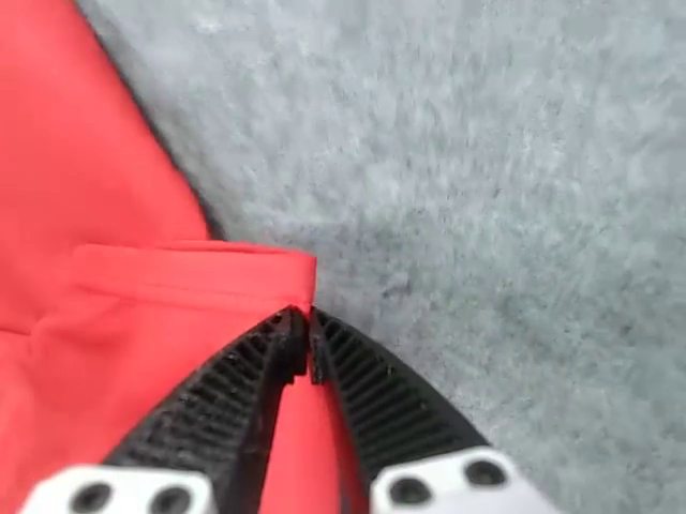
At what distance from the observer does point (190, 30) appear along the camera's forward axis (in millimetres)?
175

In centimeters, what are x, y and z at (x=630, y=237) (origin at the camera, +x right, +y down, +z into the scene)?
(8.9, -0.4, 14.8)

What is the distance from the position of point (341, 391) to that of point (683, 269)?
4.47 inches

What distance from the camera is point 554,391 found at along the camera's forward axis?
6.00 inches

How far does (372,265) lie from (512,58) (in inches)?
3.11

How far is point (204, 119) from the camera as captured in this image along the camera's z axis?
174 millimetres

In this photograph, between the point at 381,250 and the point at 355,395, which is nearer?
the point at 355,395

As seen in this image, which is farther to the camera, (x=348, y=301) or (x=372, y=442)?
(x=348, y=301)

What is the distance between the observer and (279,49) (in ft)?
0.553

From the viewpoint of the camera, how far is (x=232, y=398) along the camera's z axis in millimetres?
97

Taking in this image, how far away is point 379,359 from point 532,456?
7.7 cm

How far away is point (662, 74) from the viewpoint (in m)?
0.145

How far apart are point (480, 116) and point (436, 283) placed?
0.182ft

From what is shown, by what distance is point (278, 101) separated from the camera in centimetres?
16.9

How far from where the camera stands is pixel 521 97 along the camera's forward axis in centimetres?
15.3

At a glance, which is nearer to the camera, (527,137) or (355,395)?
(355,395)

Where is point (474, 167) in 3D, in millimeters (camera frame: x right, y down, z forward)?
(44, -27, 156)

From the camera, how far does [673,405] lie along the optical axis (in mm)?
146

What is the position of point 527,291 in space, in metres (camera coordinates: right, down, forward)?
(0.060, 0.013, 0.154)

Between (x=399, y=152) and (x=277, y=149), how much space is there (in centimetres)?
4.2
